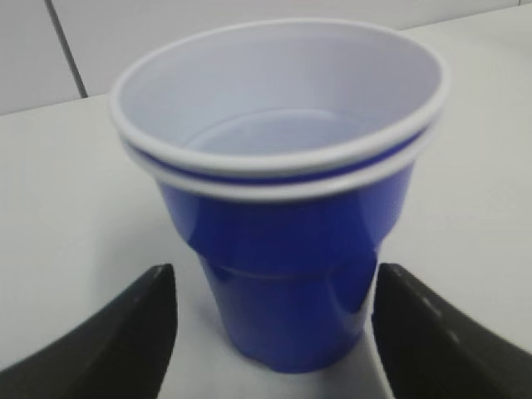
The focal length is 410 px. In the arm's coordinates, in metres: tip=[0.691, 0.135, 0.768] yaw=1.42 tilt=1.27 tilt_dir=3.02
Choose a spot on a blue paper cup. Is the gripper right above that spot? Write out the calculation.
Blue paper cup: at (293, 95)
Going straight down, the gripper lands at: (278, 343)
Offset right in the picture ≈ 0.009 m
Offset up in the picture ≈ 0.047 m
Picture right, in the arm's axes = (cos(yaw), sin(yaw)) = (cos(1.42), sin(1.42)) = (0.150, 0.989)
Picture up, in the arm's axes = (-sin(yaw), cos(yaw)) = (-0.989, 0.150)
Move = offset right × picture right + offset up × picture up = 0.009 × (0.150, 0.989) + 0.047 × (-0.989, 0.150) = (-0.045, 0.016) m
New position = tip + move = (0.691, 0.135) + (-0.045, 0.016) = (0.646, 0.151) m
Distance to move = √((-0.045)² + 0.016²) = 0.048 m
Lined up (within 0.02 m)? 0.048 ≥ 0.02, so no
